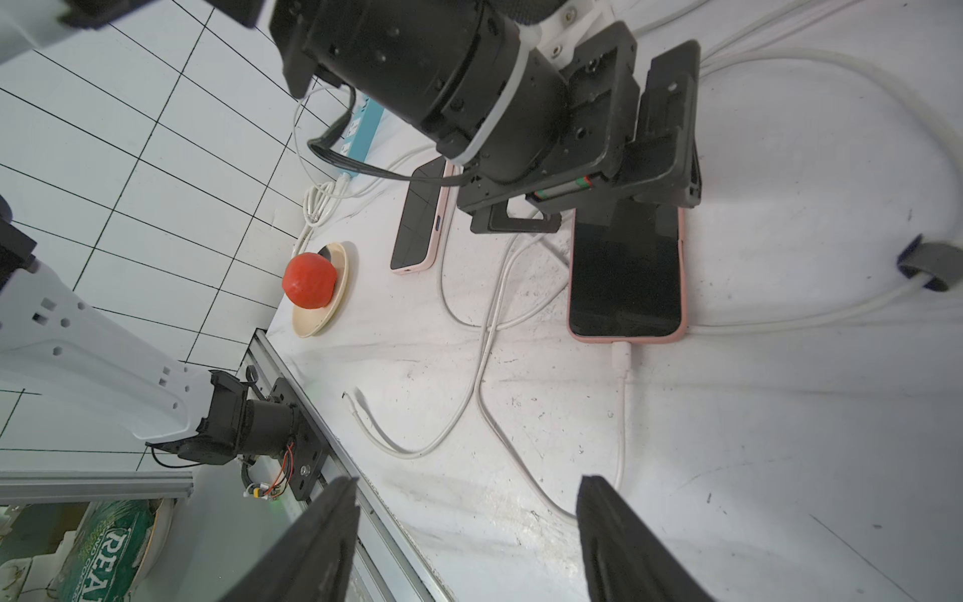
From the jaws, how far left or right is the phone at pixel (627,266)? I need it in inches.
4.1 inches right
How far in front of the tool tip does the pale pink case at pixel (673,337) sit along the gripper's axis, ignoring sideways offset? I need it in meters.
0.114 meters
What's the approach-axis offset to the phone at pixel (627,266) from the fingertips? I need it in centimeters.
16.0 centimeters
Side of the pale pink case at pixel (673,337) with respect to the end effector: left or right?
Right
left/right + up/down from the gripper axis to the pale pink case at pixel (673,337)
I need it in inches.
4.7 inches right, then 0.9 inches down
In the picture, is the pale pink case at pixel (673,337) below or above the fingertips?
Above
